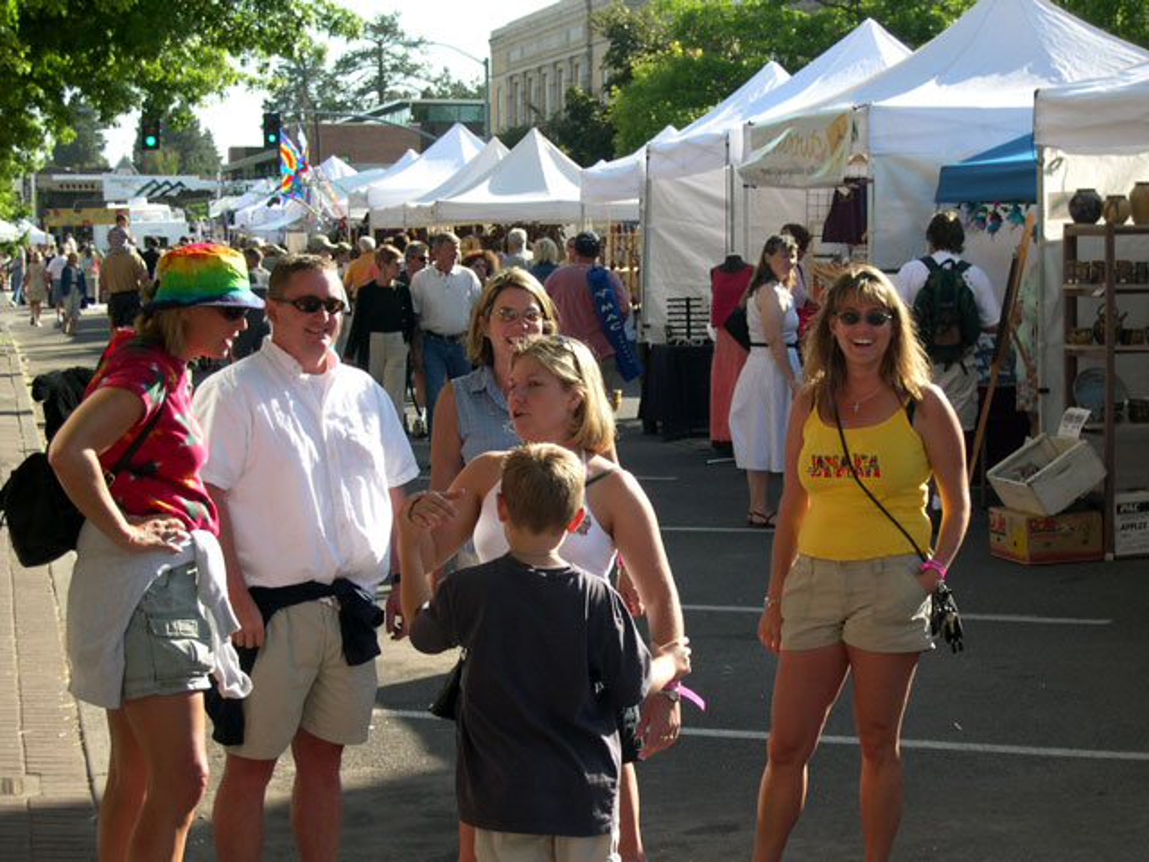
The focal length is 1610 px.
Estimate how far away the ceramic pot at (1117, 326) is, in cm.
1009.4
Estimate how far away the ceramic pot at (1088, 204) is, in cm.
1003.1
